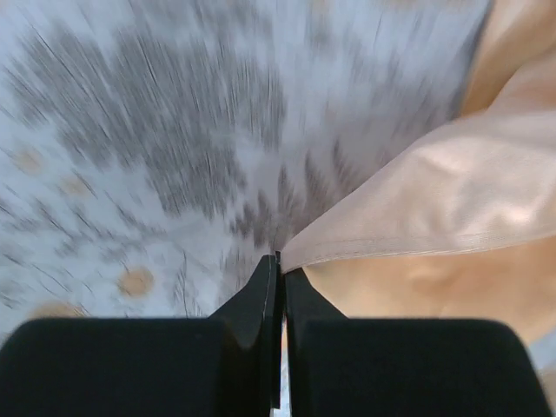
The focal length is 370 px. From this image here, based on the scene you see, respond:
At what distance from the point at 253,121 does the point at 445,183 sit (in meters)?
0.12

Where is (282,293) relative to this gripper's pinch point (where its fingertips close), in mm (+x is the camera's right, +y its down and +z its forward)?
(0, 3, -44)

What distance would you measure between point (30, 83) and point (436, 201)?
22.3cm

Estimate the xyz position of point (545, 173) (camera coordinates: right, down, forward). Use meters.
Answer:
(0.111, -0.015, 0.150)

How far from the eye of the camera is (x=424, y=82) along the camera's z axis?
240 mm

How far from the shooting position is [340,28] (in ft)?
0.75

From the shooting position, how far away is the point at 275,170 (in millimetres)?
236

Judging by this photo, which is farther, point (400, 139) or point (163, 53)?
point (400, 139)

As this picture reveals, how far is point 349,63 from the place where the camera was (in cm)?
23.3

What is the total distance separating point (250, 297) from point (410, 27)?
0.21 meters

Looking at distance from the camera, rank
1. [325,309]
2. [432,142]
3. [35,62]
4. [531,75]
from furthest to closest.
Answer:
1. [531,75]
2. [35,62]
3. [432,142]
4. [325,309]

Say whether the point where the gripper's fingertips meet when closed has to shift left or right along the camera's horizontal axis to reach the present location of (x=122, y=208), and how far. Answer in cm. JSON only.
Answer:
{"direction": "left", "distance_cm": 9.6}

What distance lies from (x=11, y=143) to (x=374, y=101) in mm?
217

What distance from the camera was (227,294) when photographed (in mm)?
243

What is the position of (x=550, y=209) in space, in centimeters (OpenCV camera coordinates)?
(11.1, 0.1, 14.8)

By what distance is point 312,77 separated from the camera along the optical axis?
231mm

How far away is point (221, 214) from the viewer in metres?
0.23

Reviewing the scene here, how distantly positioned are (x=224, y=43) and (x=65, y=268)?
0.17 meters

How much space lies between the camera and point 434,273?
226 millimetres

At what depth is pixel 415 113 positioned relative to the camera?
0.24m

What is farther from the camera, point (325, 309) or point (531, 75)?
point (531, 75)

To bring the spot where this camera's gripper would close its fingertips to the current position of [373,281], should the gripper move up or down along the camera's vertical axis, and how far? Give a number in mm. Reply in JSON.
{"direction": "down", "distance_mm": 23}

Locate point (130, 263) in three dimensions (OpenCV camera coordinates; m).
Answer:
(-0.091, 0.034, 0.232)

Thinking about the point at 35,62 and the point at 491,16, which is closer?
the point at 35,62

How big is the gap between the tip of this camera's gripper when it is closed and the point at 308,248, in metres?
0.01

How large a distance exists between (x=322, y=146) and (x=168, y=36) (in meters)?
0.11

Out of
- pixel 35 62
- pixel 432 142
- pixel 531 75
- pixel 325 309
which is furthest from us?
pixel 531 75
